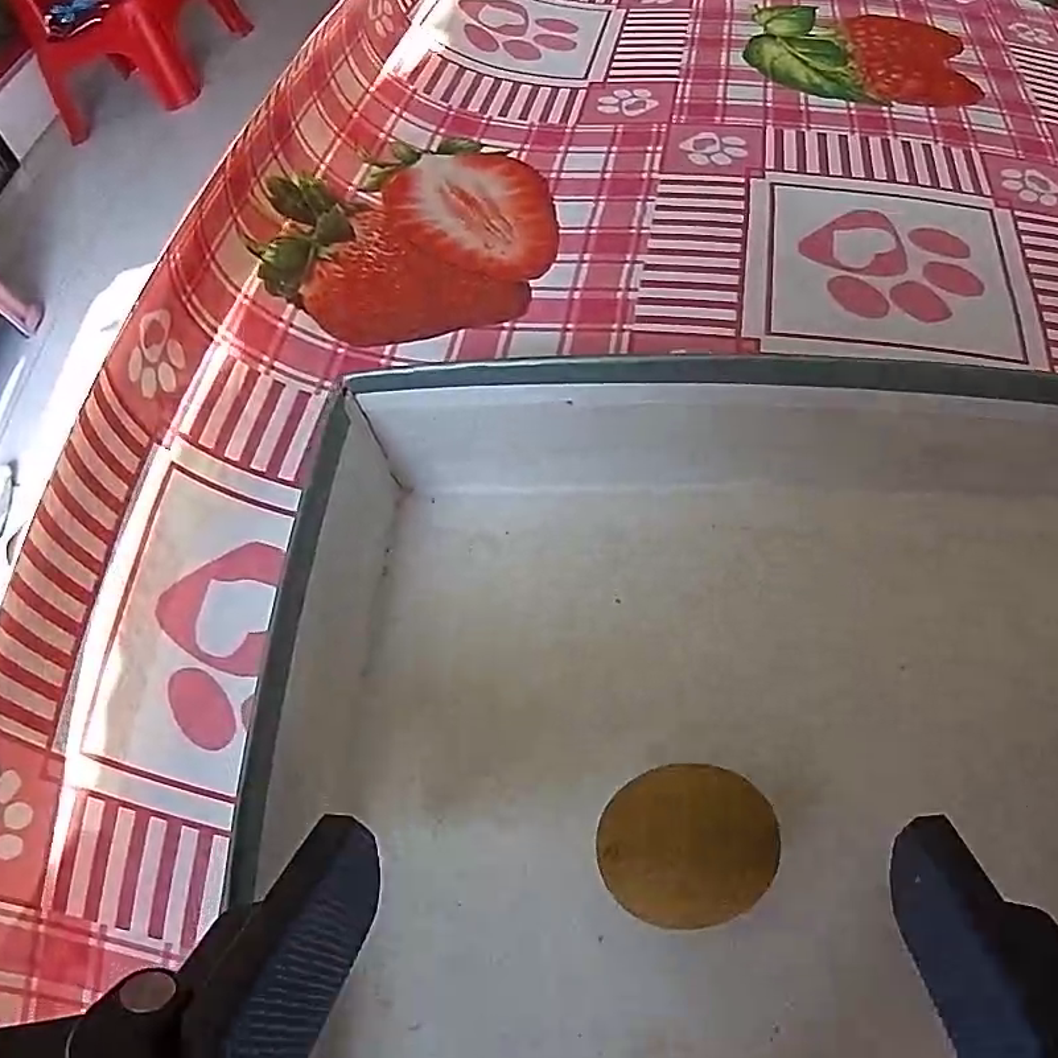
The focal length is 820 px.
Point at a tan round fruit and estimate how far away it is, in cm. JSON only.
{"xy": [687, 842], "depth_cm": 11.4}
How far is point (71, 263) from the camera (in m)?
1.12
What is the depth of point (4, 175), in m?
1.23
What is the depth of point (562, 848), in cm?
13.6
